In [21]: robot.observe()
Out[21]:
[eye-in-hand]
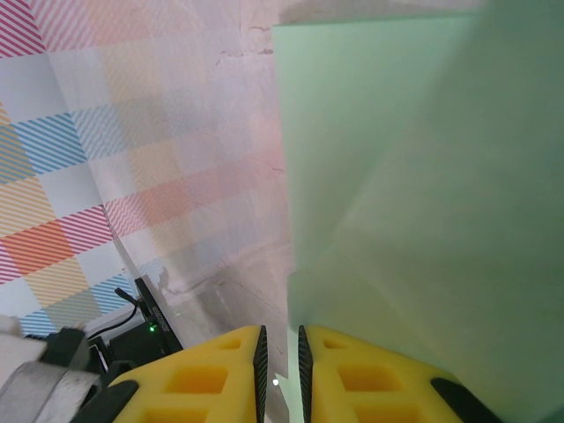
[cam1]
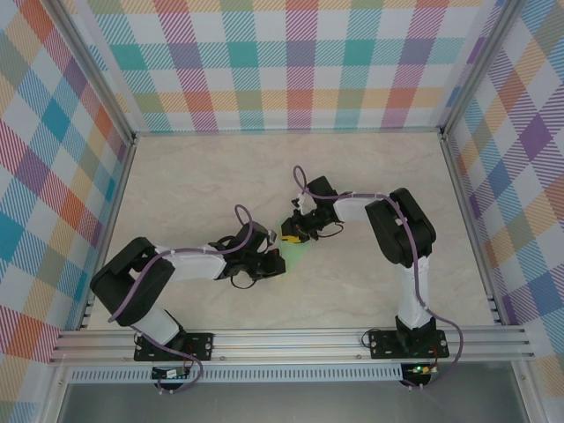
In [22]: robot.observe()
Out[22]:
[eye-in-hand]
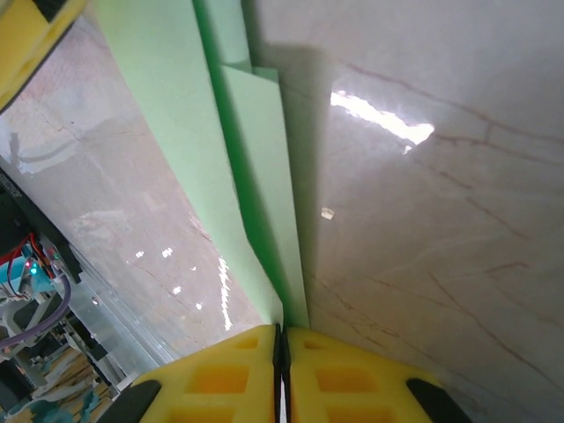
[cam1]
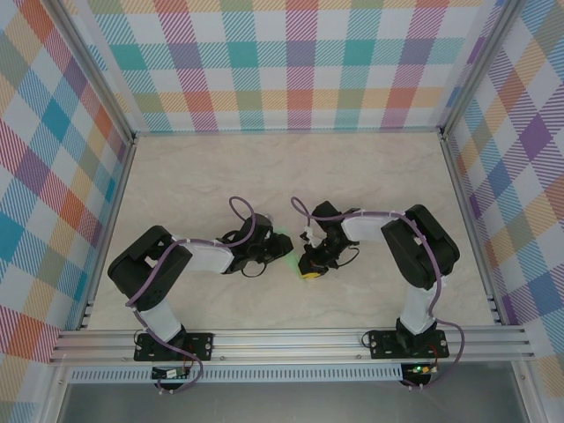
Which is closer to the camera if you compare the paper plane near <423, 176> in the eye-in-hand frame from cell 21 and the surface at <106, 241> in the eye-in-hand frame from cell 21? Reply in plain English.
Of the paper plane near <423, 176> in the eye-in-hand frame from cell 21 and the surface at <106, 241> in the eye-in-hand frame from cell 21, the camera is closer to the paper plane near <423, 176> in the eye-in-hand frame from cell 21.
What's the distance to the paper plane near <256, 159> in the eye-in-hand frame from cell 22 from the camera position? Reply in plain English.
The distance between the lens and the paper plane near <256, 159> in the eye-in-hand frame from cell 22 is 2.4 in.
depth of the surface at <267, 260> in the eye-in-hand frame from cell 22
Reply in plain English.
The camera's distance to the surface at <267, 260> in the eye-in-hand frame from cell 22 comes out to 3.1 in.
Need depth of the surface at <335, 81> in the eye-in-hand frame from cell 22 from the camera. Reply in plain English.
Measured from the camera, the surface at <335, 81> in the eye-in-hand frame from cell 22 is 1.8 in away.
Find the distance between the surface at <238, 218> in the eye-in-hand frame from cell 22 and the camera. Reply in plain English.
In camera coordinates, the surface at <238, 218> in the eye-in-hand frame from cell 22 has a depth of 3.0 in.
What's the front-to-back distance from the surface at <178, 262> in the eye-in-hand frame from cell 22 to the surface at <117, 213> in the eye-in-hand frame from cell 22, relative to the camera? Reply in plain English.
Subtracting the depth of the surface at <178, 262> in the eye-in-hand frame from cell 22 from that of the surface at <117, 213> in the eye-in-hand frame from cell 22 gives 0.8 in.
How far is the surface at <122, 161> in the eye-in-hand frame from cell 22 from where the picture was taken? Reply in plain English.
From where the picture was taken, the surface at <122, 161> in the eye-in-hand frame from cell 22 is about 4.4 in away.
